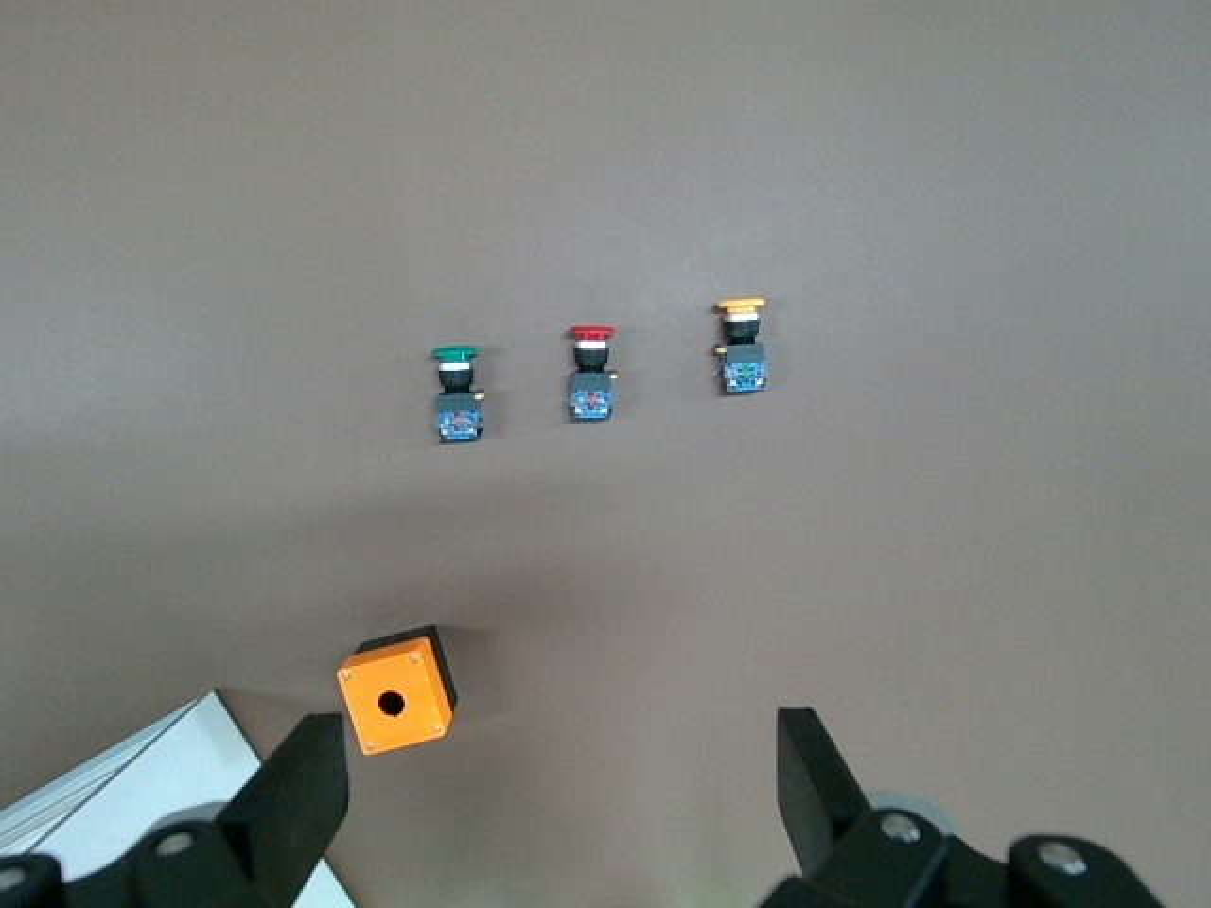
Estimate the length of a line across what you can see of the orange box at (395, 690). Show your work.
Actual size ~ 8.6 cm
Edge pixels: (346, 706), (449, 675)
Apparent size = sqrt((449 - 346)**2 + (706 - 675)**2) = 108 px
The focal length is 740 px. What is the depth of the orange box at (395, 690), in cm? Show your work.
Distance = focal length * actual size / apparent size = 740 * 8.6 / 108 = 58.9 cm
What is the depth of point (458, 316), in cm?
62.4
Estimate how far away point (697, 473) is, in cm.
64.4
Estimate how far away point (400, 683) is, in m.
0.598
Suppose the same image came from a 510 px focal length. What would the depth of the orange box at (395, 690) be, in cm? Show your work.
Distance = focal length * actual size / apparent size = 510 * 8.6 / 108 = 40.6 cm
